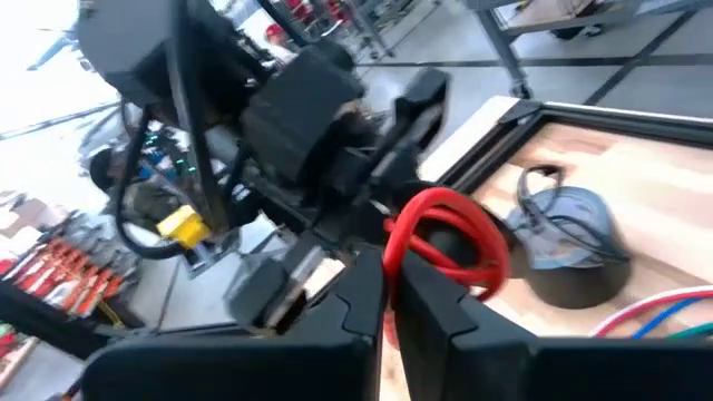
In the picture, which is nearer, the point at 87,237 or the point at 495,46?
the point at 495,46

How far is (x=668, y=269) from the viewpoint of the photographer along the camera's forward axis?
335mm

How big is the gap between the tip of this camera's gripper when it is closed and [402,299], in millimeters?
21

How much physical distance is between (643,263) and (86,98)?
17.115 ft

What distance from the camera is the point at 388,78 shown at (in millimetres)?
3995

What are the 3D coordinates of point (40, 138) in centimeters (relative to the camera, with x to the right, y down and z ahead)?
(-347.9, -65.2, 395.5)

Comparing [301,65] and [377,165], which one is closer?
[301,65]

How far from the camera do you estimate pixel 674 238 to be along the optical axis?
0.349 metres

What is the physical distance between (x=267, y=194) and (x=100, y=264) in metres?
4.721

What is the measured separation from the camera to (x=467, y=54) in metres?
3.114

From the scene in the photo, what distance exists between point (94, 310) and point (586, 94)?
4341 millimetres

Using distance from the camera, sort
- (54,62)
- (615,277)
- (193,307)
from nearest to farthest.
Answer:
1. (615,277)
2. (193,307)
3. (54,62)

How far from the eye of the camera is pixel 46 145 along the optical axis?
156.95 inches

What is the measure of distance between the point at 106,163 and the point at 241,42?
242.9 centimetres

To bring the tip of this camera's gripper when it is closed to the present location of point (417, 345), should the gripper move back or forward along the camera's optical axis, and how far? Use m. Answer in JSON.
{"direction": "back", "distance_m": 0.028}

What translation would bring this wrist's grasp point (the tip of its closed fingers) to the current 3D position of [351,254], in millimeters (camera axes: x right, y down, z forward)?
(-12, 11, 77)

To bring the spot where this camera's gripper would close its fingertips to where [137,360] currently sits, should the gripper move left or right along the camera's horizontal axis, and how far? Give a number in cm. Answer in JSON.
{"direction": "left", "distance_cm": 3.1}

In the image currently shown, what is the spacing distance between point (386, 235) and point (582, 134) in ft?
1.547

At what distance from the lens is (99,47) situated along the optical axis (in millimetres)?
158

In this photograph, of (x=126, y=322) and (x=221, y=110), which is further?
(x=126, y=322)

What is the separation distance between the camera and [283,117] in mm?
153

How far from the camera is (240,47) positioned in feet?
0.611

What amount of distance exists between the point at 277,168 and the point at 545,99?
212.1 centimetres

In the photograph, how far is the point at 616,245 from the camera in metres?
0.306

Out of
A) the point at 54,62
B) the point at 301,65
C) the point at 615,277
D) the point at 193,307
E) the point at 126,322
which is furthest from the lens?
the point at 54,62

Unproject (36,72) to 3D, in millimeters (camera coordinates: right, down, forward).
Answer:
(-3427, -1339, 3845)

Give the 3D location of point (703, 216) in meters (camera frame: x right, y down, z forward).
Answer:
(0.338, 0.018, 0.347)
